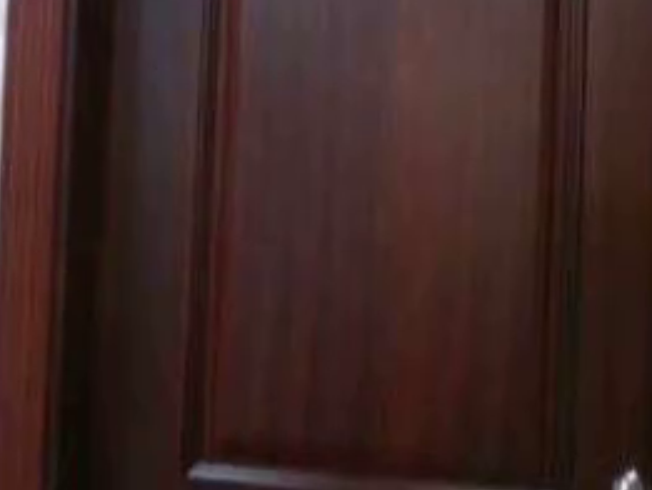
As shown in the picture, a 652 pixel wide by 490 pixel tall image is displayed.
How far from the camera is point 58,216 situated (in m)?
0.867

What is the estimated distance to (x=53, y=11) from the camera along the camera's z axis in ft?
2.876

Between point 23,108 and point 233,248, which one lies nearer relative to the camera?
point 23,108

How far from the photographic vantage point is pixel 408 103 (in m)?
0.951

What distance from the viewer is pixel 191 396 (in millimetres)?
943

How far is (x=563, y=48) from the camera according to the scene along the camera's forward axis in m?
0.940

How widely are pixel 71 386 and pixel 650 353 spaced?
2.090 feet

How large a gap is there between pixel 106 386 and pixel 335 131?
1.153 feet

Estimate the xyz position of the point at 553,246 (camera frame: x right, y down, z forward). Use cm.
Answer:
(25.2, 0.2, 92.2)

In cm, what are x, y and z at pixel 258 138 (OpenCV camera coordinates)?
(-8.0, -9.2, 96.2)

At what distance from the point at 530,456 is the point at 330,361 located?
0.774 feet

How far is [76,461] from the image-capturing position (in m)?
0.901

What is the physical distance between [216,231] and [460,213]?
28.3 cm

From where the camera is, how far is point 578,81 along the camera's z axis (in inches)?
36.80

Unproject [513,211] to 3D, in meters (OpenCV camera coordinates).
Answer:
(0.209, -0.027, 0.930)

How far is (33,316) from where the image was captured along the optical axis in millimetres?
851

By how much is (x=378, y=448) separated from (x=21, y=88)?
0.492 meters

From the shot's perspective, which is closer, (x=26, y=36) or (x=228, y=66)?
(x=26, y=36)

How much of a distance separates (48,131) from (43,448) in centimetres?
25.4

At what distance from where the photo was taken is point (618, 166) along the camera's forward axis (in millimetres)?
921

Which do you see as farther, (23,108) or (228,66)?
(228,66)
